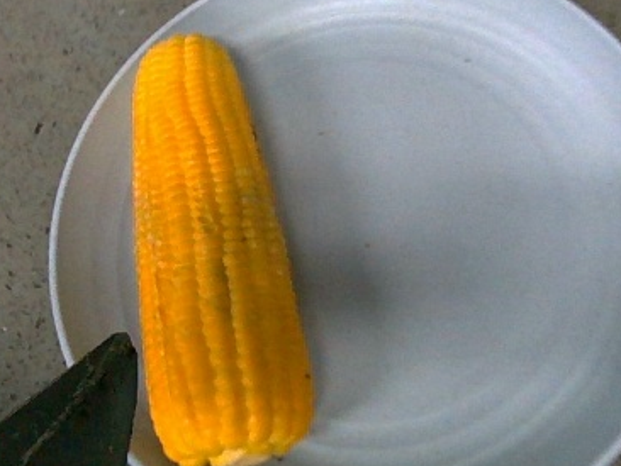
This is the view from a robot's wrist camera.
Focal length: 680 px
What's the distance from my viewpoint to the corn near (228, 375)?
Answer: Maybe 19.5 cm.
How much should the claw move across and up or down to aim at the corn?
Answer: Roughly 4.6 cm left and 7.3 cm down.
